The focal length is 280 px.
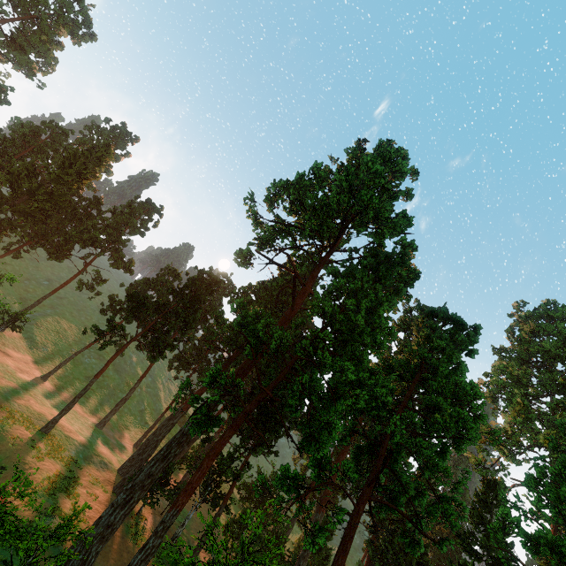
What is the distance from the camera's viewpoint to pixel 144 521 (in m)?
27.6

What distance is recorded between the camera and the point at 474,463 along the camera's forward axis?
4172 cm

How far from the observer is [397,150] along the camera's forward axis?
3225 centimetres

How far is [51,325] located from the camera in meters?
53.6

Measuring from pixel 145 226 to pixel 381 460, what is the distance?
50410 mm

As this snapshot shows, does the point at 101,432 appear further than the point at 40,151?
No

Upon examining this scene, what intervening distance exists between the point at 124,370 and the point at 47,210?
34.3m

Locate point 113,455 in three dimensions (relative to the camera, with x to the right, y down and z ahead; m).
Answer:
(-21.13, 21.57, 35.31)

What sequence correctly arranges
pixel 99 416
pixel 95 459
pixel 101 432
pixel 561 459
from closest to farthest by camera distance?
pixel 561 459 → pixel 95 459 → pixel 101 432 → pixel 99 416

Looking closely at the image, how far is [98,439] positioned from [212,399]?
30.4 metres

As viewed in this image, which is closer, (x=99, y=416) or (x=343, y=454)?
(x=343, y=454)

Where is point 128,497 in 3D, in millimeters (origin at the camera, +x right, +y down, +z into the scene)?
(-10361, 14398, 19000)

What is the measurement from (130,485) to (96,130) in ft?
222

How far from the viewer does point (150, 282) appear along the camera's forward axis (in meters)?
47.8

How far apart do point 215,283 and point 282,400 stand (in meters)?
17.6

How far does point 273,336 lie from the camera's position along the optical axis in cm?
1862

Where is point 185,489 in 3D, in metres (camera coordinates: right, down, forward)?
(-4.91, 10.37, 14.21)

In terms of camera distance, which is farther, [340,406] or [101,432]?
[101,432]

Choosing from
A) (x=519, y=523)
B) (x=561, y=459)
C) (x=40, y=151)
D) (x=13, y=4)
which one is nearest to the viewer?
(x=519, y=523)

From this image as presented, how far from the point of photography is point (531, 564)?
223 feet

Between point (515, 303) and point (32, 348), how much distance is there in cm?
8322

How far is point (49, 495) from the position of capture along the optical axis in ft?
70.2

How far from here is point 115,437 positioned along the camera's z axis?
42.0 metres
